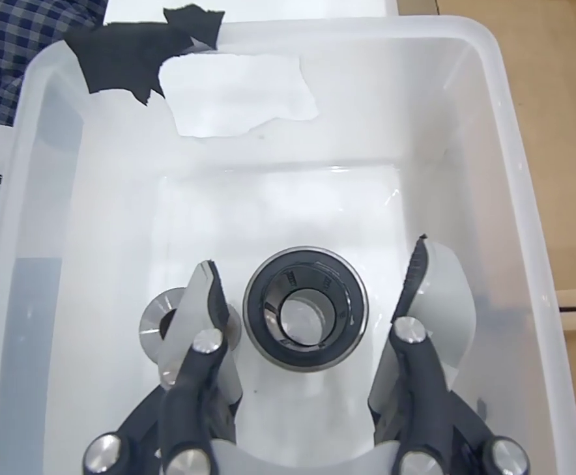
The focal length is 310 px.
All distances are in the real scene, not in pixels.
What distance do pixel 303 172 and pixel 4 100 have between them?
43.9 cm

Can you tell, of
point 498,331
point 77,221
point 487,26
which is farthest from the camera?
point 487,26

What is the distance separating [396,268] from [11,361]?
0.187m

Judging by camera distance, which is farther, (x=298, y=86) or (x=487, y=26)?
(x=487, y=26)

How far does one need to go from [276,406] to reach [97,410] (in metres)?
0.096

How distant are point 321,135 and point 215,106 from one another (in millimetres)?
62

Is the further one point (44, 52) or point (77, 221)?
point (77, 221)

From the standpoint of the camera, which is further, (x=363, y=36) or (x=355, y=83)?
(x=355, y=83)

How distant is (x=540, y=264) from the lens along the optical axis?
0.316 feet

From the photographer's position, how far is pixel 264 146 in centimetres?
20.1

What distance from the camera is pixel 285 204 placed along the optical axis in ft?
0.701

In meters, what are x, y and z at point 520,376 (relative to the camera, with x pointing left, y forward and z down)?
(-0.082, 0.096, 0.049)

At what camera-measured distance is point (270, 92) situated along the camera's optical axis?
0.517 feet

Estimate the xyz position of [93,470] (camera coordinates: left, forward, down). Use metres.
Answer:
(0.042, 0.064, 0.049)

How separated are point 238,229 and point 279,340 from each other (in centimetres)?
10.3

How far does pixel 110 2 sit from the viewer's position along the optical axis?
0.955ft

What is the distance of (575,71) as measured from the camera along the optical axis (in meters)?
0.227

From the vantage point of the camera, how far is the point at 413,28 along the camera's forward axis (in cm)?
12.7

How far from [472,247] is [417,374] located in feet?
0.273

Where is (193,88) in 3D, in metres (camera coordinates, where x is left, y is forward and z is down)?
(0.044, 0.155, -0.070)

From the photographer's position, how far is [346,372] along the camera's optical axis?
18.1 cm

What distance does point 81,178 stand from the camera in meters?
0.160

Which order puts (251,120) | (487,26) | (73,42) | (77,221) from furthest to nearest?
(487,26), (251,120), (77,221), (73,42)
